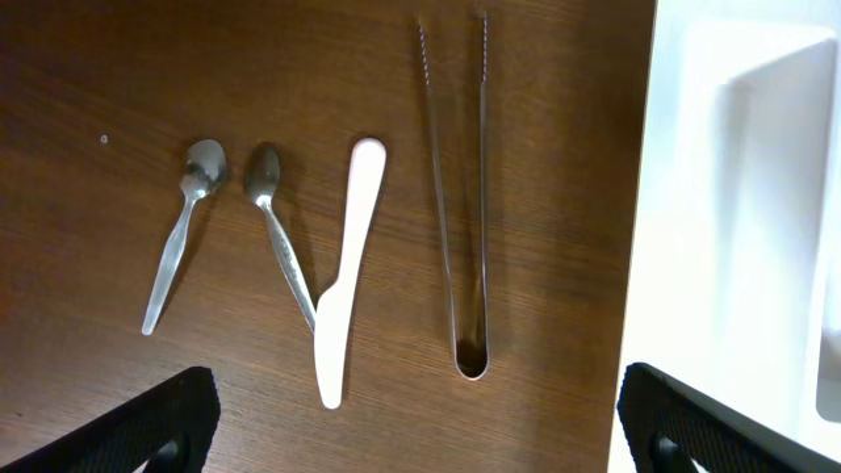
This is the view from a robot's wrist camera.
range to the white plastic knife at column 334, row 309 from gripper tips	0.191 m.
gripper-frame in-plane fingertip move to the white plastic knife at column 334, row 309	0.056 m to the left, 0.092 m down.
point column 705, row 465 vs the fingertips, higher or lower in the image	Lower.
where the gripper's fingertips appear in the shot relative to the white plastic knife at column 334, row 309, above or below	Below.
